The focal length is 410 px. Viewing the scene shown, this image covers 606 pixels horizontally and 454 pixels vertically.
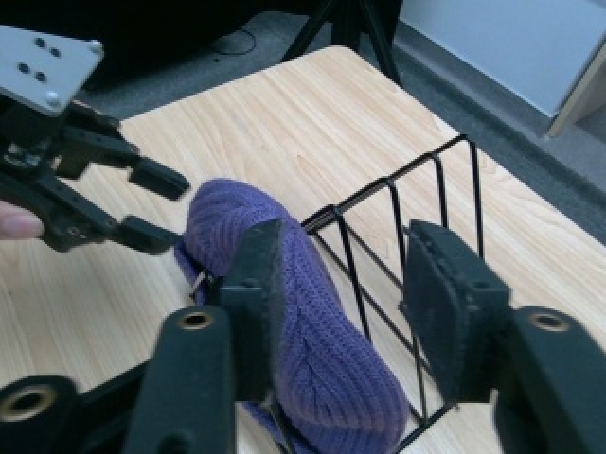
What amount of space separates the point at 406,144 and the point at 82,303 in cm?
36.4

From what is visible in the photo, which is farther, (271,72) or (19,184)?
(271,72)

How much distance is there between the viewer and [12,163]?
8.61 inches

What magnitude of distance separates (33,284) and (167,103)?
1.242 m

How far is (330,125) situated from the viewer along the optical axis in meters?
0.485

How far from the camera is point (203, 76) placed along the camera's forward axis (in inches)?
61.60

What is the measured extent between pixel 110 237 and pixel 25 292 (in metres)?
0.161

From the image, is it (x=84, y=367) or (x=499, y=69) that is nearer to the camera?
(x=84, y=367)

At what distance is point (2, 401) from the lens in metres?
0.056

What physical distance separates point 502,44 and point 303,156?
3.958ft

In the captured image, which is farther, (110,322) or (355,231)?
(355,231)

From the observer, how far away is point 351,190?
42.8 cm

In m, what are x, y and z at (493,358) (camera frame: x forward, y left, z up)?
(0.073, -0.034, -0.024)

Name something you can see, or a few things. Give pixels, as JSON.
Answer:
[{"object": "hat", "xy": [317, 349]}, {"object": "rack", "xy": [440, 171]}]

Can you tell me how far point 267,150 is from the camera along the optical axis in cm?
45.9

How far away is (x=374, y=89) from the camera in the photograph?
1.733ft

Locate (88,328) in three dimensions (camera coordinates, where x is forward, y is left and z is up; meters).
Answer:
(0.336, 0.175, -0.082)

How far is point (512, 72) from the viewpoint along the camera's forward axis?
1.344 metres
